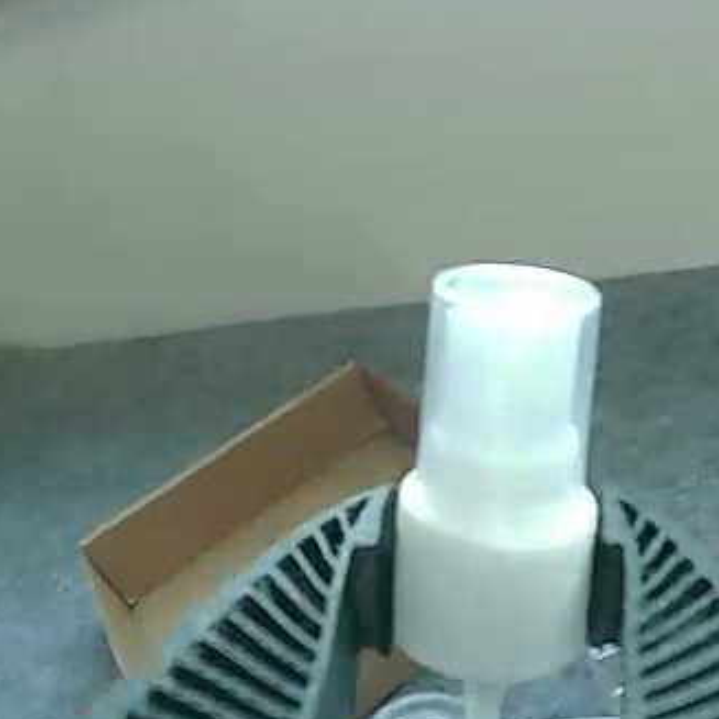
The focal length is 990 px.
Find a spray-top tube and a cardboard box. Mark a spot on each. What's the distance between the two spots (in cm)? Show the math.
Spray-top tube: at (511, 344), depth ≈ 10.7 cm
Cardboard box: at (339, 438), depth ≈ 48.6 cm
Offset across the image ≈ 9.7 cm
Depth offset = 48.6 - 10.7 = 37.9 cm
Straight-line distance = √(offset across the image² + depth offset²) = √(9.7² + 37.9²) = 39.1 cm
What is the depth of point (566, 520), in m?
0.114
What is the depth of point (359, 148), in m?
0.542
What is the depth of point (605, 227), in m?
0.530
